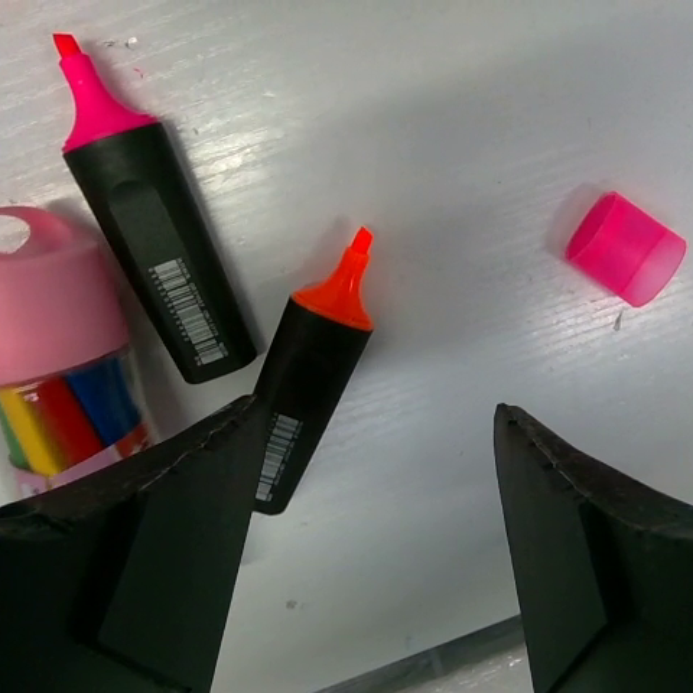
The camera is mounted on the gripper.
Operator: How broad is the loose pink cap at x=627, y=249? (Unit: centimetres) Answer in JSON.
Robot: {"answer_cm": 3}
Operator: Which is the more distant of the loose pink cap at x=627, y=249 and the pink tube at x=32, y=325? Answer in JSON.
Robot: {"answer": "loose pink cap"}
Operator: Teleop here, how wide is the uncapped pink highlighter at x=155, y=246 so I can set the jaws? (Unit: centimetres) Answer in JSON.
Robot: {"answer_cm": 3}
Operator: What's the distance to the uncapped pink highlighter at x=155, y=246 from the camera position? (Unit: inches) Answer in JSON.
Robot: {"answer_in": 6}
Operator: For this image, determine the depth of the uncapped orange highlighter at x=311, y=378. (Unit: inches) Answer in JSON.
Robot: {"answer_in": 7}
